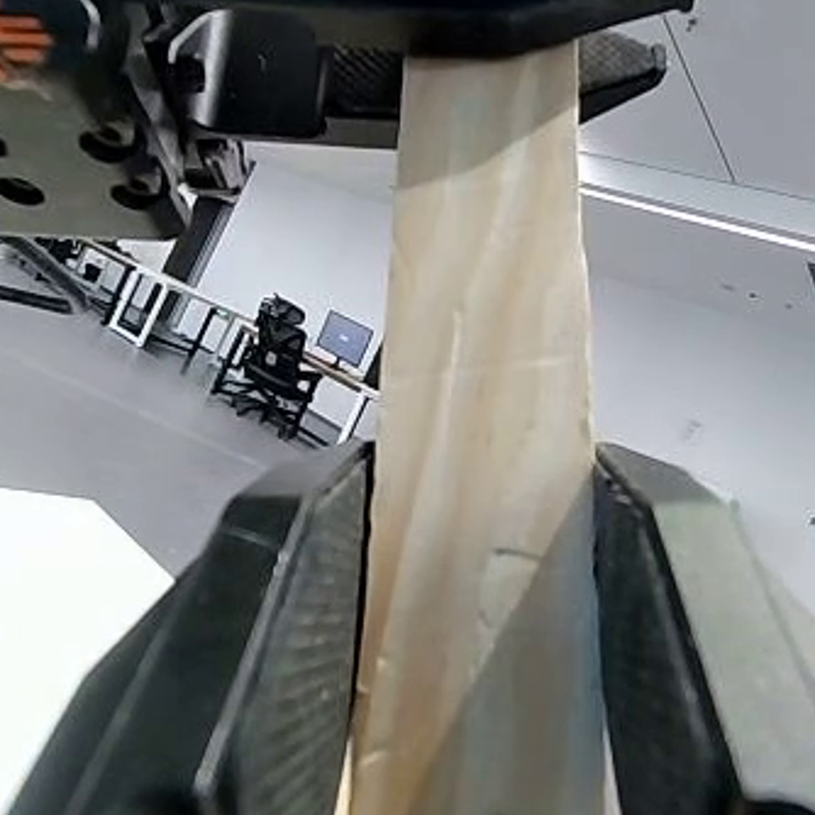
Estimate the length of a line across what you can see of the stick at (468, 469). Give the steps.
Physical size ≈ 2.7 cm
Edges: (376, 469), (589, 469)
Size in pixels = 589 - 376 = 213 px
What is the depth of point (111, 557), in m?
0.677
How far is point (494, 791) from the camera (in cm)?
8.1
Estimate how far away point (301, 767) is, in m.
0.067
